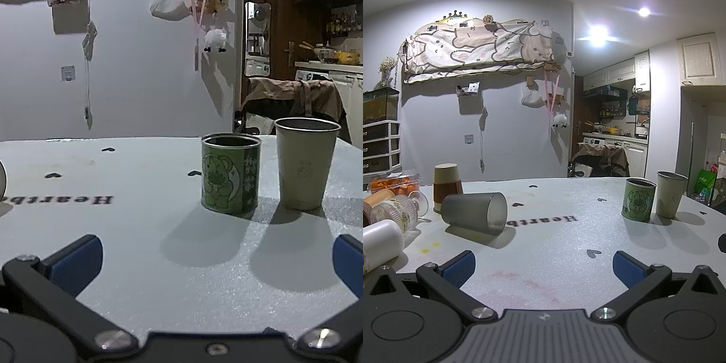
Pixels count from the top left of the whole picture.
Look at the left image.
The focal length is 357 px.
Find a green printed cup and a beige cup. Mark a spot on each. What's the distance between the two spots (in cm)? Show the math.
Green printed cup: pixel (231, 174), depth: about 40.8 cm
Beige cup: pixel (305, 169), depth: about 41.1 cm
Offset across the image: about 8.7 cm
Depth offset = 41.1 - 40.8 = 0.3 cm
Distance = sqrt(offset across the image^2 + depth offset^2) = sqrt(8.7^2 + 0.3^2) = 8.7 cm
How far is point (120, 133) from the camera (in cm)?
136.0
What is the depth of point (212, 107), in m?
1.399
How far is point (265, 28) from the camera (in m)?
3.443
